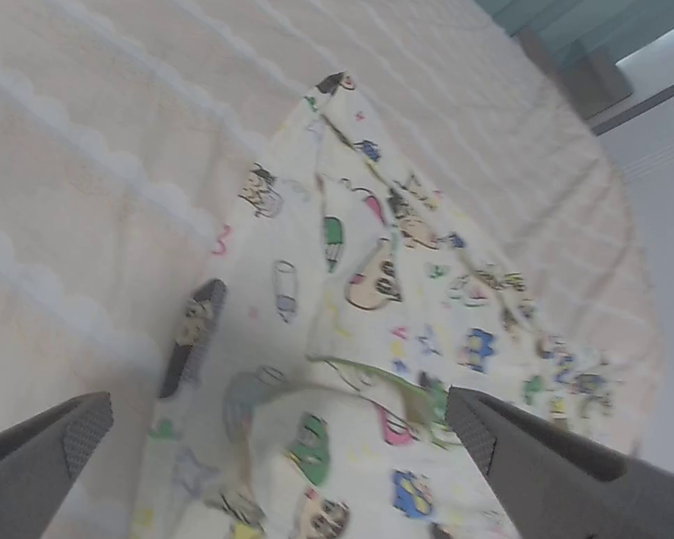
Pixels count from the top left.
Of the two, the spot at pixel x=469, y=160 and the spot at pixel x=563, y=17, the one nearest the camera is the spot at pixel x=469, y=160.
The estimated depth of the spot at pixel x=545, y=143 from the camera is 67.6 cm.
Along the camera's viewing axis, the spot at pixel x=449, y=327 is 30.4 cm out.
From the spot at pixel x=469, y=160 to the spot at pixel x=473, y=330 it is 22.3 cm.
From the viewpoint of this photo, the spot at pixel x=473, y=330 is 32.5 cm away.
